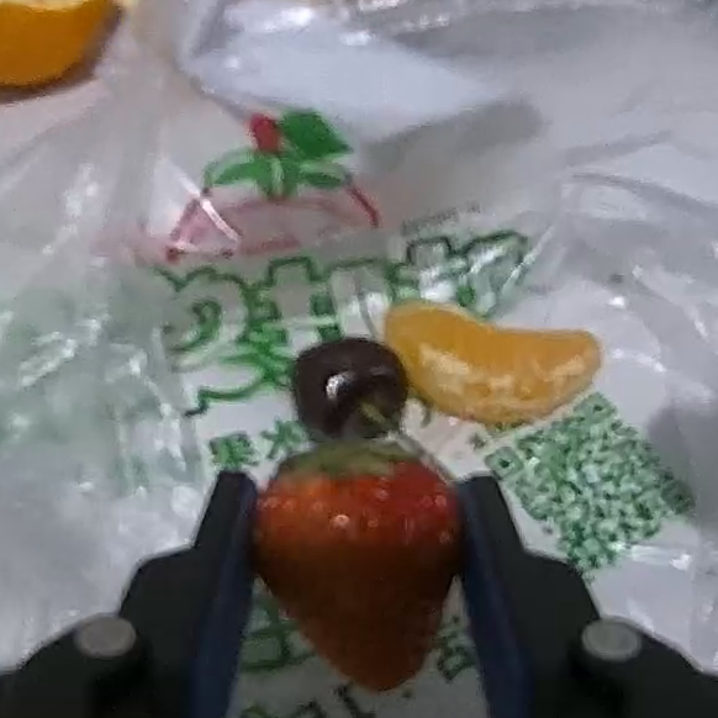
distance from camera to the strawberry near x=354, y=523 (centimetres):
10.1
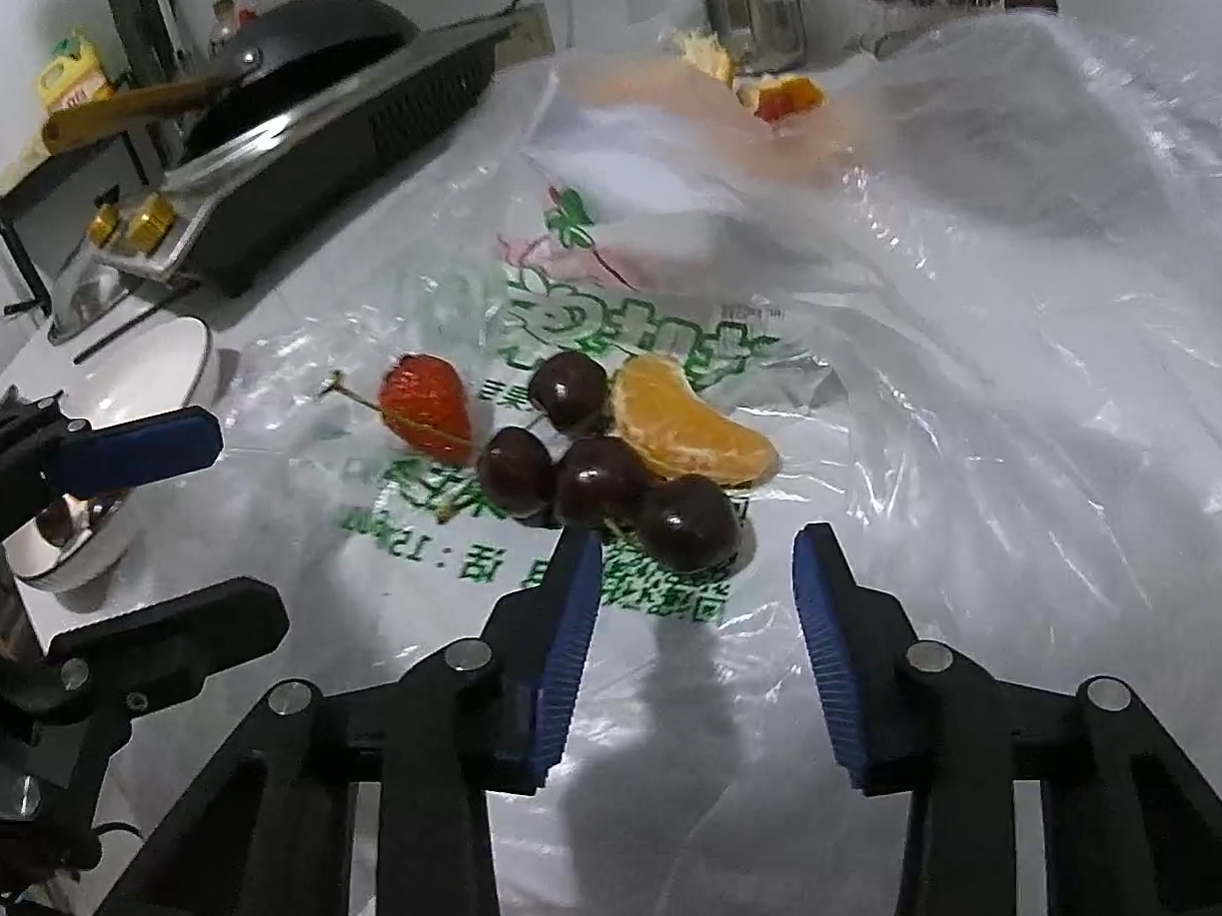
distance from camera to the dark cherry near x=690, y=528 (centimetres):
15.4
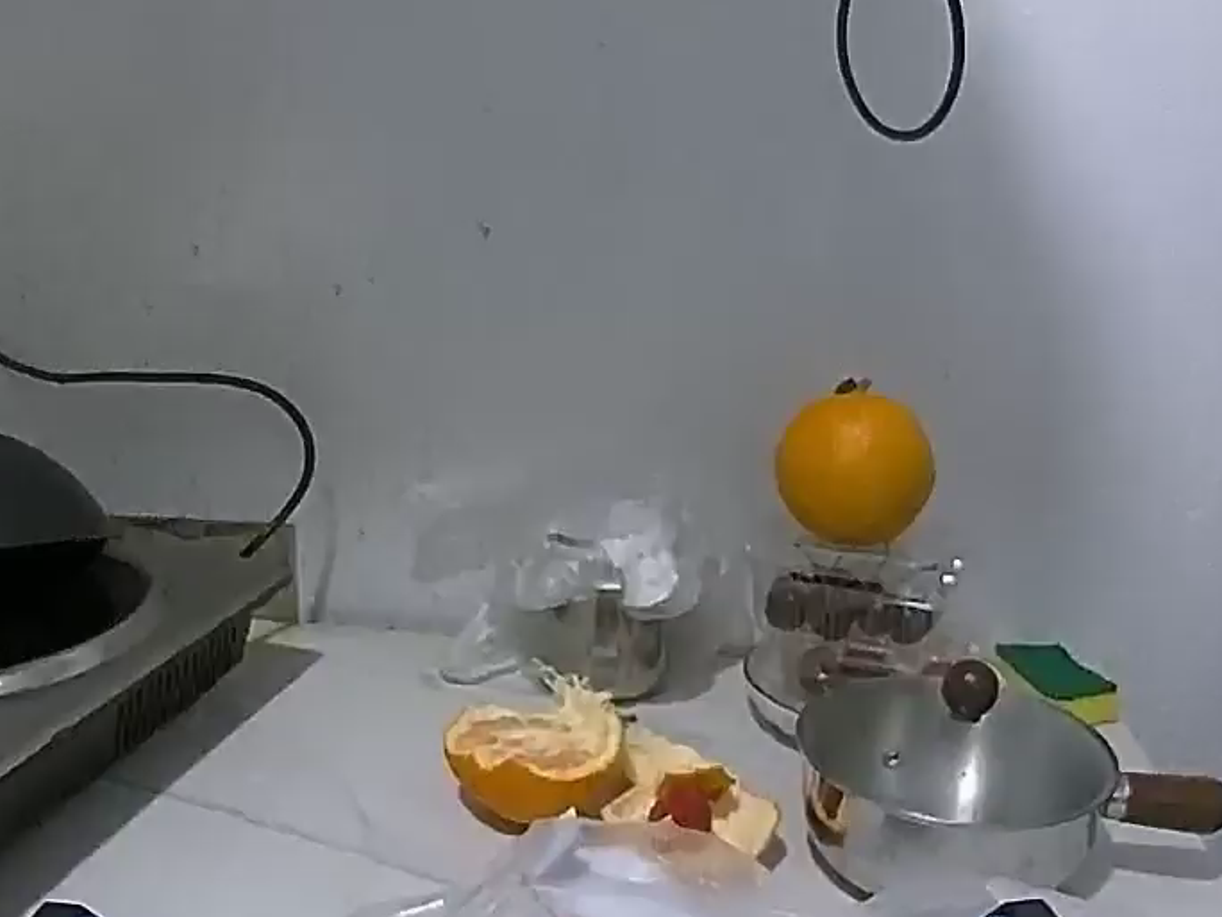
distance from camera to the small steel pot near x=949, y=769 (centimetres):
50.7
